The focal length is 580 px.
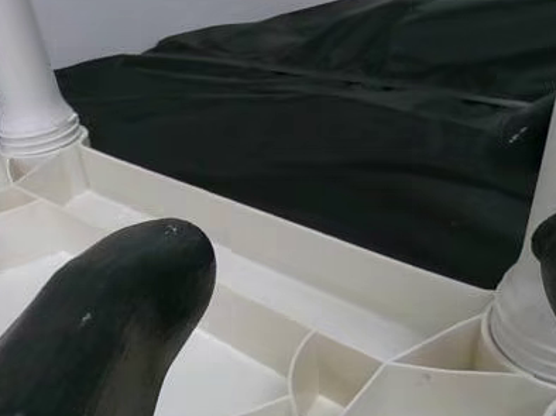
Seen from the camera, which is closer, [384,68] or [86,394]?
[86,394]

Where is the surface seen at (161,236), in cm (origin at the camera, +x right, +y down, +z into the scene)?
(-1.8, 0.4, 9.2)

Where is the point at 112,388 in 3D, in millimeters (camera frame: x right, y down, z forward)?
(-18, 20, 66)

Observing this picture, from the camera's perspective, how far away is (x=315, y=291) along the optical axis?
282 millimetres

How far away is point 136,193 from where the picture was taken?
1.169 feet

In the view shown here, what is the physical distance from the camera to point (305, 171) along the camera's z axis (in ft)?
1.433

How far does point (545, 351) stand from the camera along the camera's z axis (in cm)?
18.4

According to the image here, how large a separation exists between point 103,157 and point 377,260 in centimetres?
19.6

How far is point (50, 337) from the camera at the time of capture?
6.5cm

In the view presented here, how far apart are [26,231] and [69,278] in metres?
0.285

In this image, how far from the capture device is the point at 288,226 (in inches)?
11.21

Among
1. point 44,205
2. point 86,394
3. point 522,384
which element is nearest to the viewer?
point 86,394

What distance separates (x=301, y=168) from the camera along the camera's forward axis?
440mm

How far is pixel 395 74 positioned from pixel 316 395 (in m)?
0.469

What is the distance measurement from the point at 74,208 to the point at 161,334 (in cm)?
31.6

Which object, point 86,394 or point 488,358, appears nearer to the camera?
point 86,394

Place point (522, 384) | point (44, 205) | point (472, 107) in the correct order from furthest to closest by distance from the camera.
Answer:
point (472, 107)
point (44, 205)
point (522, 384)

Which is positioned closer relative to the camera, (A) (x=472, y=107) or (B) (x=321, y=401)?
(B) (x=321, y=401)

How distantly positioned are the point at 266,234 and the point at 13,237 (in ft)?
0.480

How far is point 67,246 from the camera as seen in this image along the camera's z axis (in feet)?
1.113

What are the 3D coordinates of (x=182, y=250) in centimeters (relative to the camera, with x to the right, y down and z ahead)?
(-1.4, 0.6, 9.0)

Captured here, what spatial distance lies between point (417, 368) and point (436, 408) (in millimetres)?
18

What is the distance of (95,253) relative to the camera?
0.083m
